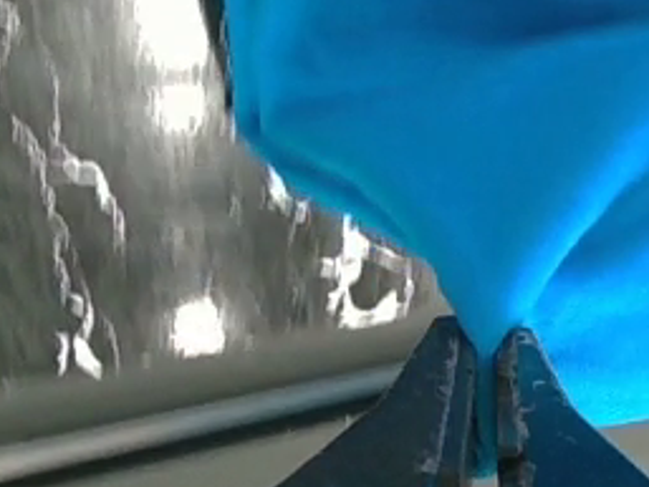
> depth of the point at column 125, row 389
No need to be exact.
0.31 m
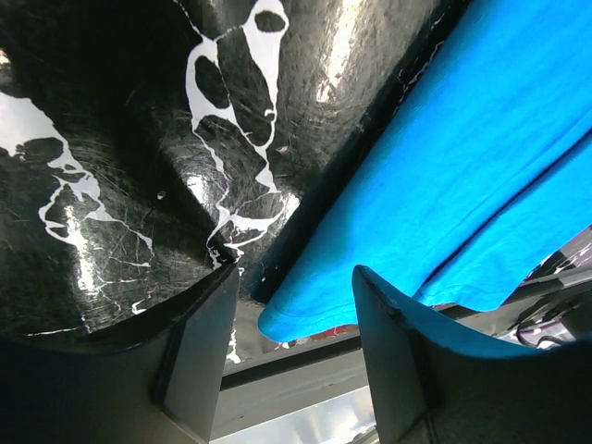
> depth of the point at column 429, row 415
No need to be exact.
0.07 m
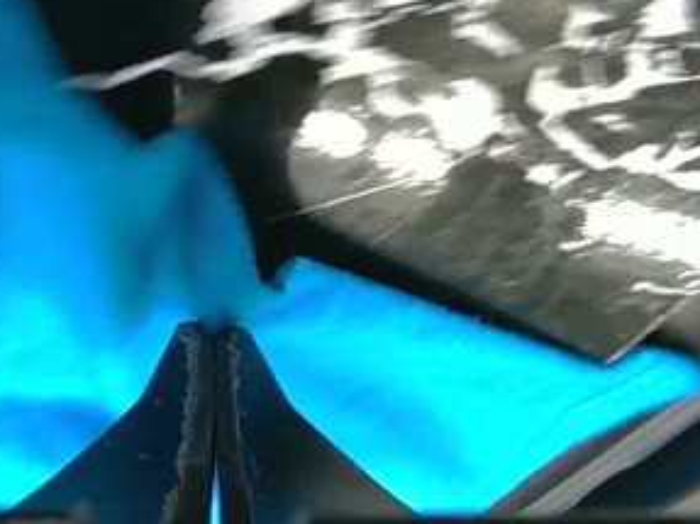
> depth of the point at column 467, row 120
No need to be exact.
0.13 m
